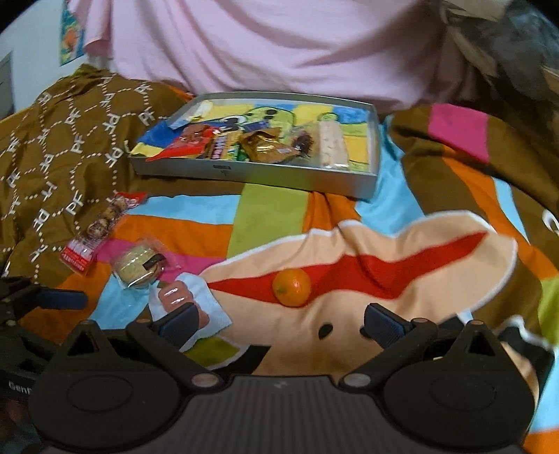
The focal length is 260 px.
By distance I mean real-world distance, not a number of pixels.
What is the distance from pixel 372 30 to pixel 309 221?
1.388ft

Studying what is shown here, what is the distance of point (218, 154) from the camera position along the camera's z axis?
330 mm

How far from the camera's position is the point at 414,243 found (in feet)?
0.760

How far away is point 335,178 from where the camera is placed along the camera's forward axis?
0.885 feet

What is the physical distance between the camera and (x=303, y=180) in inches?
11.11

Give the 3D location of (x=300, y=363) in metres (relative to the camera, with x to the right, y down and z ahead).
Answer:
(0.014, 0.090, 0.178)

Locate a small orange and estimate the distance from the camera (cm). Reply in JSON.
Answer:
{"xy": [291, 286], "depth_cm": 22.2}

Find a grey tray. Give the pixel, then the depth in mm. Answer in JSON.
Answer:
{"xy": [279, 176], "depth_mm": 285}

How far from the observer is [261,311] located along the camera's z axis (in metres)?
0.225

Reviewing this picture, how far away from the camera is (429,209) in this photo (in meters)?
0.241

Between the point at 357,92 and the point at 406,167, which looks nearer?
the point at 406,167

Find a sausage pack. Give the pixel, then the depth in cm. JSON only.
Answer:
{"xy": [174, 295], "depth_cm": 22.7}

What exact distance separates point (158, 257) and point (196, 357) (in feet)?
0.388

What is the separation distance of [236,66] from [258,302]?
451mm

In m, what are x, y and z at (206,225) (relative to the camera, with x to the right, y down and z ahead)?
(-0.084, -0.019, 0.281)

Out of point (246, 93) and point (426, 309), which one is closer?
point (426, 309)

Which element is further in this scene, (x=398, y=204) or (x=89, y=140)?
(x=89, y=140)

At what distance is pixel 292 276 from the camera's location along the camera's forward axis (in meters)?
0.226

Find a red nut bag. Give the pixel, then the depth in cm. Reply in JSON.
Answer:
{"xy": [94, 230], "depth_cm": 25.3}

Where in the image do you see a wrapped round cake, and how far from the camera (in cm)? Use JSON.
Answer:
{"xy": [139, 267], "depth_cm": 23.9}

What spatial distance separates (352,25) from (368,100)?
0.168m

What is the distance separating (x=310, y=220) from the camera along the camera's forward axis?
27.8 centimetres

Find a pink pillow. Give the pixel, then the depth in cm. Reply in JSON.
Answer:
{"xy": [279, 45], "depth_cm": 40.6}
